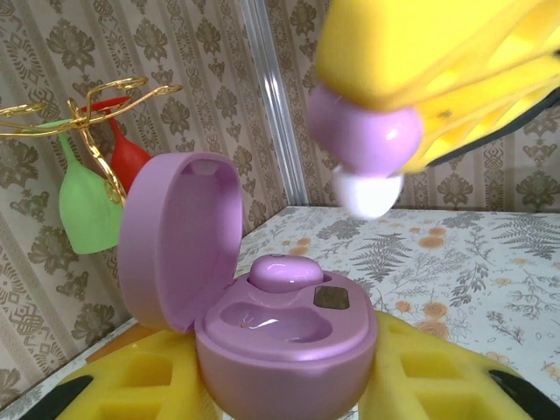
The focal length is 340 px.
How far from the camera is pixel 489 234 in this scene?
557mm

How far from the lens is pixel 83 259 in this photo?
0.529 meters

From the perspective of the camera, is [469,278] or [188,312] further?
[469,278]

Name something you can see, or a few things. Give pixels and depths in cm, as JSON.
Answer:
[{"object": "socket", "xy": [272, 323], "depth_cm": 7.3}, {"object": "open purple charging case", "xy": [280, 351], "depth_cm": 5.7}]

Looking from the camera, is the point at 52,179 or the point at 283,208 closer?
the point at 52,179

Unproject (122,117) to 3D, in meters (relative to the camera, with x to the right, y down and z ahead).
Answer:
(-0.272, -0.158, 0.575)

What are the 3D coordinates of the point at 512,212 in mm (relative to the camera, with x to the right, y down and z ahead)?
(446, 3, 657)

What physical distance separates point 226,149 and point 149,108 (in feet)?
0.634

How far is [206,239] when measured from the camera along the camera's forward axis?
0.091 metres

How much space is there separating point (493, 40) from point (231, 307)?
0.067 meters

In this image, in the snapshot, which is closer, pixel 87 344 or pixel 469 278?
pixel 469 278

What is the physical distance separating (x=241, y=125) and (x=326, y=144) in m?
0.763

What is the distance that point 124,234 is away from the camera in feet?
0.192

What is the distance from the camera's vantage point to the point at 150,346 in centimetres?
7.0

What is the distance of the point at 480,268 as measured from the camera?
48.3cm

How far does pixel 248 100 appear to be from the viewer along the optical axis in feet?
2.657

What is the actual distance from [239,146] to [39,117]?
0.397m

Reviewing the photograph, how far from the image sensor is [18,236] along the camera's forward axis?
0.464 metres
